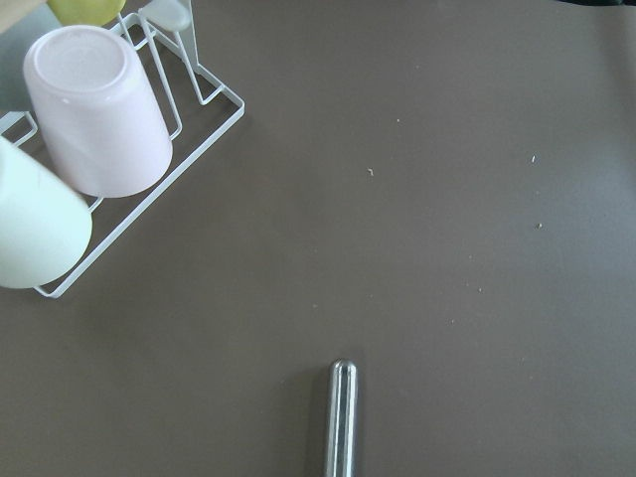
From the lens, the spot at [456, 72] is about 19.0 inches away.
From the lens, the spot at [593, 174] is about 19.1 inches away.
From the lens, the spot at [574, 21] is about 20.8 inches away.
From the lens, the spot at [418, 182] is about 17.5 inches away.
